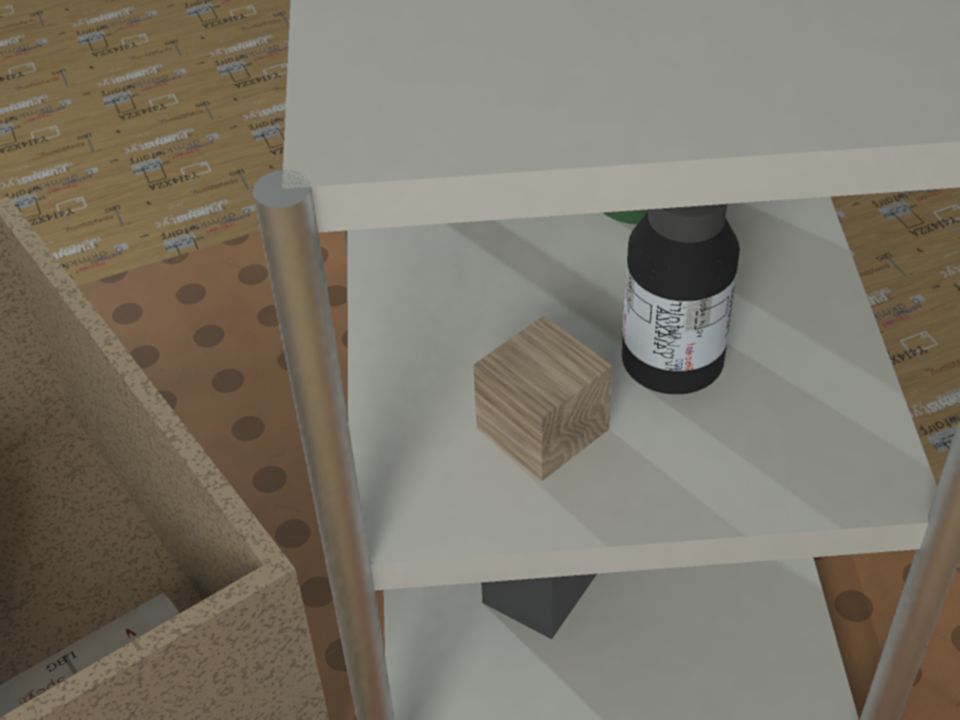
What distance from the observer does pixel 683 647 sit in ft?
2.36

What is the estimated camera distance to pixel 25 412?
0.83 metres

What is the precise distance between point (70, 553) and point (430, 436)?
310 mm

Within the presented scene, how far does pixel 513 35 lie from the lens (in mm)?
447

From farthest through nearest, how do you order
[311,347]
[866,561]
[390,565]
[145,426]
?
[866,561] → [145,426] → [390,565] → [311,347]

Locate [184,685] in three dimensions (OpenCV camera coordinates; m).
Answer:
(-0.122, 0.135, 0.578)

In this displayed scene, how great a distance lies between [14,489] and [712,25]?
545mm

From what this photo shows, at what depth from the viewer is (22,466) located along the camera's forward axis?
32.89 inches

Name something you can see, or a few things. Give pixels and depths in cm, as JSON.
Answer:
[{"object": "block", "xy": [542, 397], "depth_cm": 53.9}]

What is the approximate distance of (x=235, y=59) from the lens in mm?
2427

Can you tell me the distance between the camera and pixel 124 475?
796 millimetres

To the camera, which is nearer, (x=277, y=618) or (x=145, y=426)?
(x=277, y=618)

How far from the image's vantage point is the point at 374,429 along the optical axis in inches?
22.89

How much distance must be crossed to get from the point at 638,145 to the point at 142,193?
1881mm

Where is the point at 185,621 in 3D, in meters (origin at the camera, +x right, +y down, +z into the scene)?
(-0.118, 0.105, 0.561)

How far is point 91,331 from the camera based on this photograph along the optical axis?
2.215ft

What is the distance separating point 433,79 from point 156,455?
0.31 meters

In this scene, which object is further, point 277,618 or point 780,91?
point 277,618
